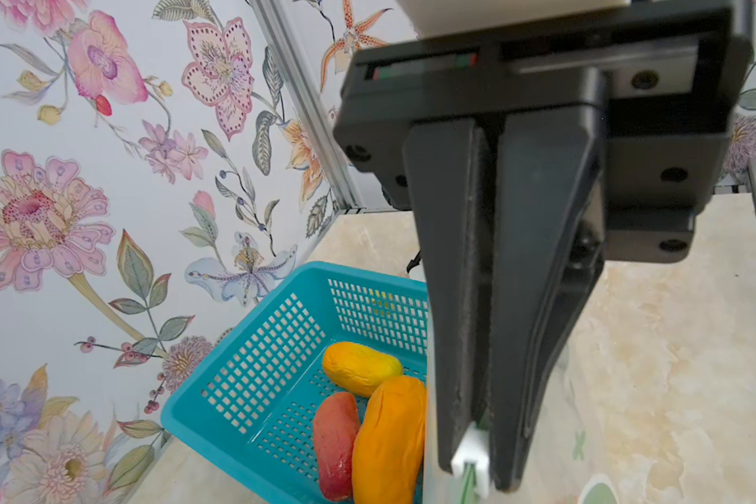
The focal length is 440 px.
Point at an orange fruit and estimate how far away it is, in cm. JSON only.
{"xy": [389, 459], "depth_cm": 40.7}
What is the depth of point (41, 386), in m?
0.488
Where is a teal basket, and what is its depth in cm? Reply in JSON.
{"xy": [247, 370], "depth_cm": 54.6}
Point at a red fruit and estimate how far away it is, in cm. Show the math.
Location: (334, 445)
Endpoints: (333, 501), (338, 392)
Size in pixels = √((338 − 333)² + (501 − 392)²) = 109 px
Physical size ≈ 11.3 cm
Depth = focal length × physical size ÷ size in pixels = 440 × 11.3 ÷ 109 = 45.6 cm
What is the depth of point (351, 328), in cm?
61.9
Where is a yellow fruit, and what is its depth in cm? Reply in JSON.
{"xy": [361, 368], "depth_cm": 51.4}
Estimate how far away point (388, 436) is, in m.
0.418
